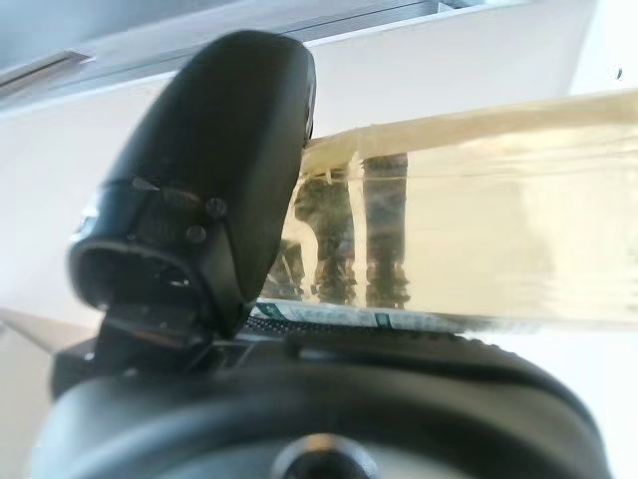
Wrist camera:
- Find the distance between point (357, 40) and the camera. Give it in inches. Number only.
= 8.2
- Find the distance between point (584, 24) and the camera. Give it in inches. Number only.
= 7.3
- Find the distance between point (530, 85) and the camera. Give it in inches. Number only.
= 8.4
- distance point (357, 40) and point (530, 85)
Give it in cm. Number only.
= 12.8
